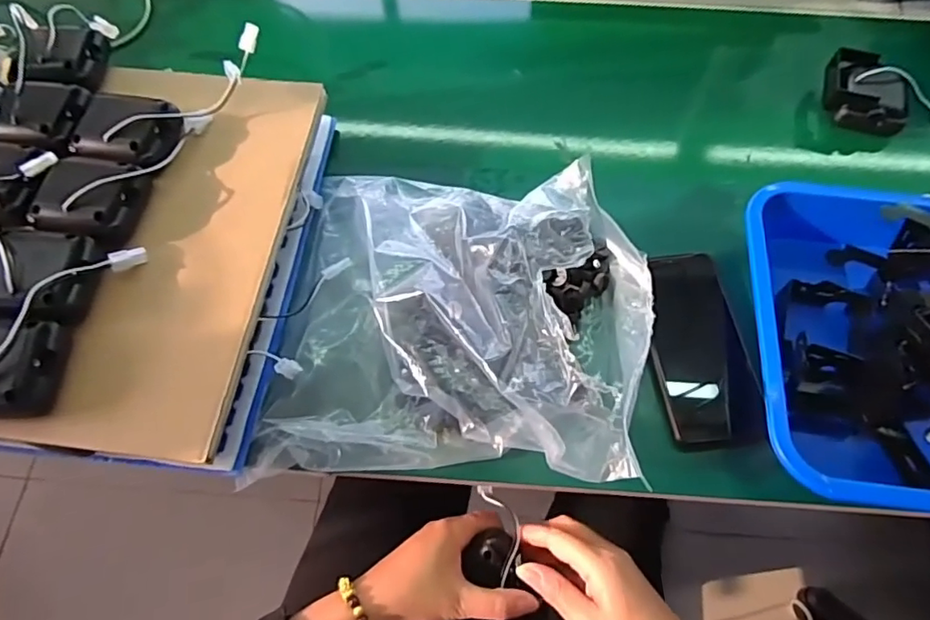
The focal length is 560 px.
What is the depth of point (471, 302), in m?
0.38
